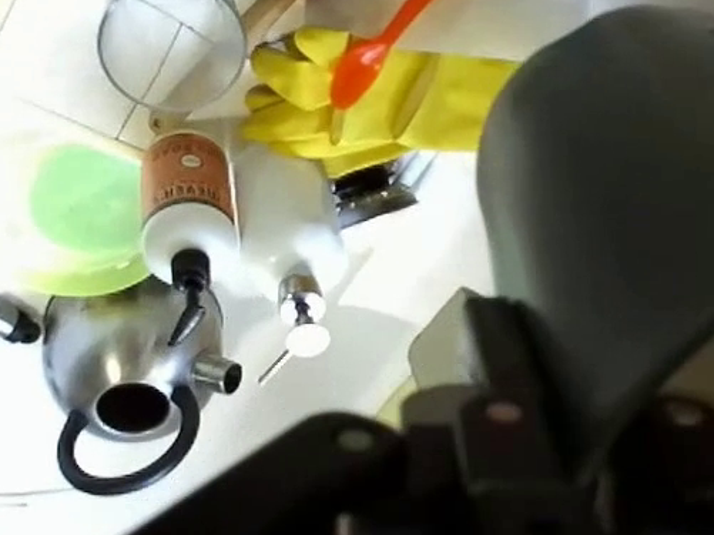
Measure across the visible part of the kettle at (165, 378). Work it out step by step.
Actual size ≈ 18.1 cm
Edges: (58, 402), (234, 364)
Size in pixels = √((234 - 58)² + (402 - 364)²) = 180 px
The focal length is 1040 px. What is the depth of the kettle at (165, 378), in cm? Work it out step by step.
Depth = focal length × actual size / size in pixels = 1040 × 18.1 / 180 = 104.6 cm
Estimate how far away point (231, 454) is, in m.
1.089
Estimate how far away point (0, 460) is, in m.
1.218
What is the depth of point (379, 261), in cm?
90.7
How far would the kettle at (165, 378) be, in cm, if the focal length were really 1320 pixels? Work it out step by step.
Depth = focal length × actual size / size in pixels = 1320 × 18.1 / 180 = 132.7 cm
